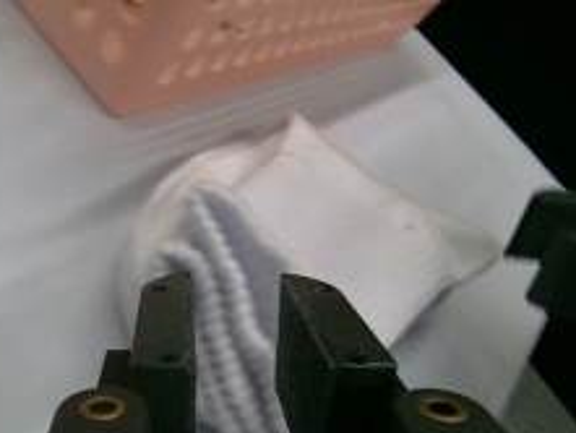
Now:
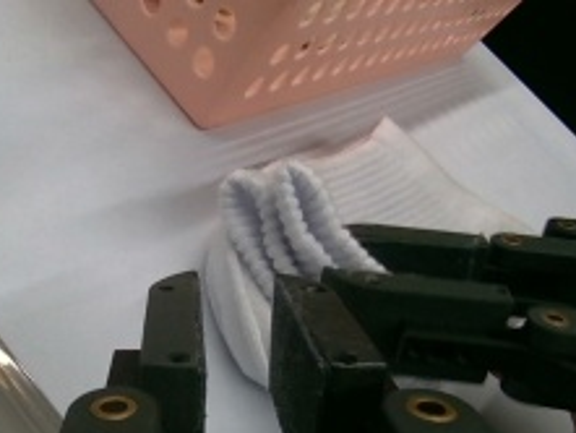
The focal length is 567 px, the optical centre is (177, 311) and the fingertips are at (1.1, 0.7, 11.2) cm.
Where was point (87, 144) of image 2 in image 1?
out of view
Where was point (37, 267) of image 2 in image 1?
out of view
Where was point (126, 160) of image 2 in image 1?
[29, 151]
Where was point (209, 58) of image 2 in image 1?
[118, 42]
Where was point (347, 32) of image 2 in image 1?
[268, 16]
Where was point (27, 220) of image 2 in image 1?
out of view
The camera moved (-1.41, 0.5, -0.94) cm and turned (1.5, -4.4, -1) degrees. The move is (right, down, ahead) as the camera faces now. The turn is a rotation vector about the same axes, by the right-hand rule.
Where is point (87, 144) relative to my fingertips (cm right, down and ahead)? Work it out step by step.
Match in image 1: out of view, so can't triangulate
Depth ≈ 17.9 cm
Right of the camera = (x − centre x) × depth ÷ focal length = (87 − 177) × 17.9 ÷ 567 = -2.8 cm
Down from the camera = (y − centre y) × depth ÷ focal length = (144 − 311) × 17.9 ÷ 567 = -5.3 cm
From the fingertips = (right, down, depth) − fingertips = (-2.8, -5.3, 17.9) − (1.1, 0.7, 11.2) = (-3.9, -6.0, 6.7) cm
Is that point where the fingertips would close? no
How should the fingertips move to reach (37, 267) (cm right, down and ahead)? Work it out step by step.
Match in image 1: out of view, so can't triangulate
Depth ≈ 14.9 cm
Right of the camera = (x − centre x) × depth ÷ focal length = (37 − 177) × 14.9 ÷ 567 = -3.7 cm
Down from the camera = (y − centre y) × depth ÷ focal length = (267 − 311) × 14.9 ÷ 567 = -1.2 cm
From the fingertips = (right, down, depth) − fingertips = (-3.7, -1.2, 14.9) − (1.1, 0.7, 11.2) = (-4.8, -1.9, 3.7) cm
Is that point where the fingertips would close? no
